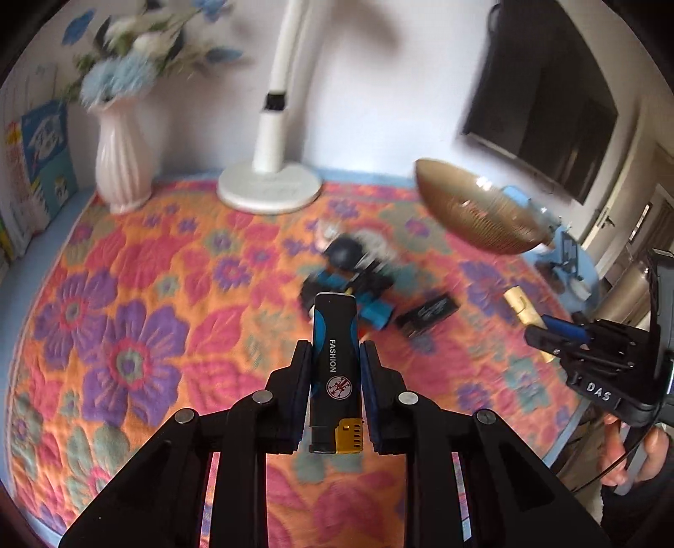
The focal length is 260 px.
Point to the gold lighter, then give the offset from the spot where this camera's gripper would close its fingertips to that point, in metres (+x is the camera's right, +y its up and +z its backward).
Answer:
[520,306], offset (0.167, 0.013, -0.056)

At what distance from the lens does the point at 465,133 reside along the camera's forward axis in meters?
0.40

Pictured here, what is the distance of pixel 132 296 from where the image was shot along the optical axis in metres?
0.19

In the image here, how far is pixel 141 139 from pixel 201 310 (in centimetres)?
26.5

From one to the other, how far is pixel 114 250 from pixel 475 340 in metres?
0.41

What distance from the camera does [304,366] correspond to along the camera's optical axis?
0.327 feet

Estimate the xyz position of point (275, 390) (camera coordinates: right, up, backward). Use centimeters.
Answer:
(-2.1, -3.9, -8.5)

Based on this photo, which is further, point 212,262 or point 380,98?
point 380,98

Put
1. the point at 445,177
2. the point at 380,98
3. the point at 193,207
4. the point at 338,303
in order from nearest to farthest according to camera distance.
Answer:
the point at 338,303, the point at 193,207, the point at 380,98, the point at 445,177

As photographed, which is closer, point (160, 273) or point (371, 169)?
point (160, 273)

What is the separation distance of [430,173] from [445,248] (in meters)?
0.20

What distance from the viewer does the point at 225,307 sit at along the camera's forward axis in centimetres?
21.0

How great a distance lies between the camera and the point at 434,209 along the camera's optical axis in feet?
1.18

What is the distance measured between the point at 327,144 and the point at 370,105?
0.389 ft

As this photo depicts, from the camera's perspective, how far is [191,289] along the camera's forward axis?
0.700 feet

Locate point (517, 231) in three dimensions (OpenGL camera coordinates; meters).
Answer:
(0.367, 0.101, -0.417)

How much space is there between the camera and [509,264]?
37.5cm

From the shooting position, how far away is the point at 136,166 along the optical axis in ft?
0.80
